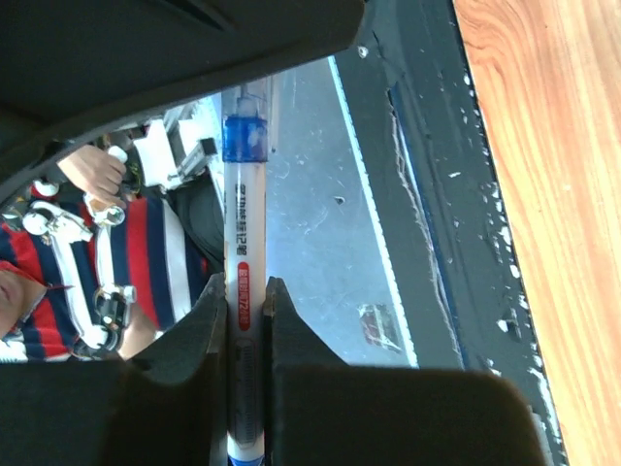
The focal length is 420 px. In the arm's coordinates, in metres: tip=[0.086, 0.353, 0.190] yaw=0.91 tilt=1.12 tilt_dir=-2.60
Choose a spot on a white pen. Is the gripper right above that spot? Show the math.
White pen: pixel (246, 109)
Spot straight below the gripper: (555, 189)
Error right in the picture: about 0.012 m (measured parallel to the ground, though from here the point appears left of the landing spot)
Error up in the picture: about 0.066 m
Picture right, in the arm's axes = (cos(yaw), sin(yaw)) = (cos(0.91), sin(0.91)) = (0.614, 0.790)
Picture up, in the arm's axes = (-sin(yaw), cos(yaw)) = (-0.790, 0.614)
Move = error right * picture right + error up * picture up = 0.012 * (0.614, 0.790) + 0.066 * (-0.790, 0.614) = (-0.045, 0.050) m
Goal = tip + move = (0.086, 0.353) + (-0.045, 0.050) = (0.041, 0.403) m
Length of the move = sqrt((-0.045)^2 + 0.050^2) = 0.067 m
Lined up (within 0.02 m)? 0.067 >= 0.02, so no
